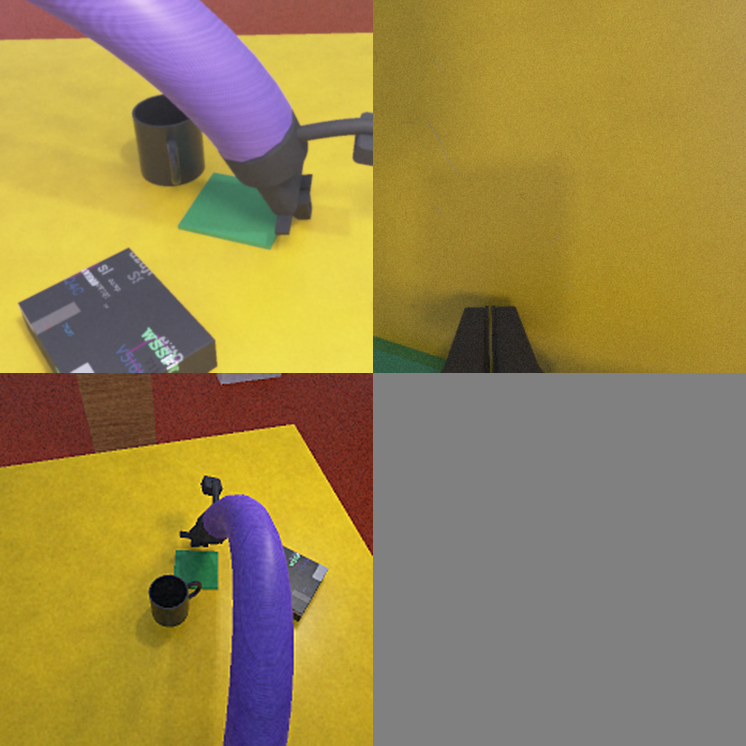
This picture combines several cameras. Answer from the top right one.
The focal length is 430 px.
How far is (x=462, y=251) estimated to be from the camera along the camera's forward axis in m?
0.127

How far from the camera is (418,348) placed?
0.136 metres

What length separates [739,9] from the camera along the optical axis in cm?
10.3

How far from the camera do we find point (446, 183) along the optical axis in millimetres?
124

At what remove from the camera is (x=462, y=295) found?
0.129m

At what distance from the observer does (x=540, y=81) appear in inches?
4.48

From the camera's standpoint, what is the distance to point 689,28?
10.5 cm

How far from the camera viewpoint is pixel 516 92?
0.115 meters
